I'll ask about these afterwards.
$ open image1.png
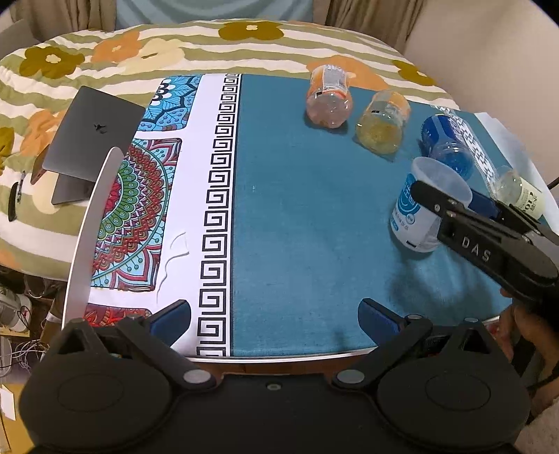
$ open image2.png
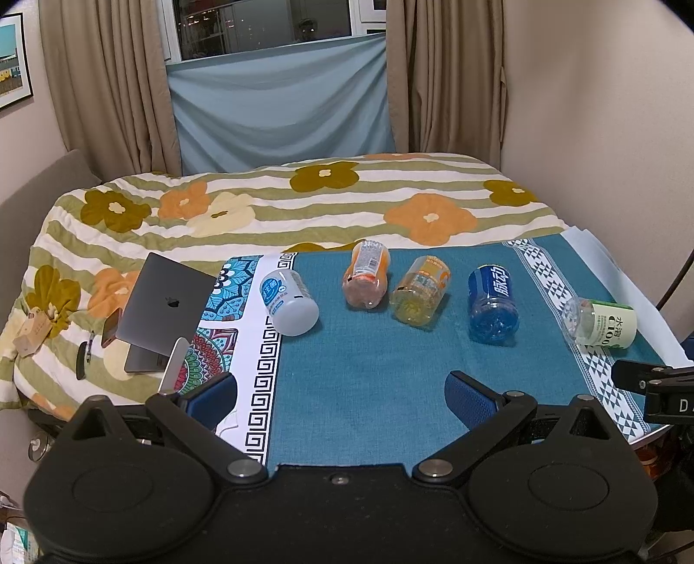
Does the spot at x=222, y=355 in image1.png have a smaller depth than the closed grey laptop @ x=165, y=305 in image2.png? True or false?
true
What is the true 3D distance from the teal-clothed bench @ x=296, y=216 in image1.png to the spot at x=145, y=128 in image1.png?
22.2 centimeters
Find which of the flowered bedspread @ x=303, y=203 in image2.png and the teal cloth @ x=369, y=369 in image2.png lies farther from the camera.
the flowered bedspread
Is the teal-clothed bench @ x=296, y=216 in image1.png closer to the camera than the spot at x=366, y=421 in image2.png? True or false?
true
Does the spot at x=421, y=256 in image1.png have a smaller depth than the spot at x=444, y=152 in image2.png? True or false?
true
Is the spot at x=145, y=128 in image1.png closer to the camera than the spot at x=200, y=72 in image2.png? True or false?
true
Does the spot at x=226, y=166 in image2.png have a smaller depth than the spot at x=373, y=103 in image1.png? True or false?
false
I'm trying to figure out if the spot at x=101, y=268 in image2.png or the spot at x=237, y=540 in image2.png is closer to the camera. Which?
the spot at x=237, y=540 in image2.png
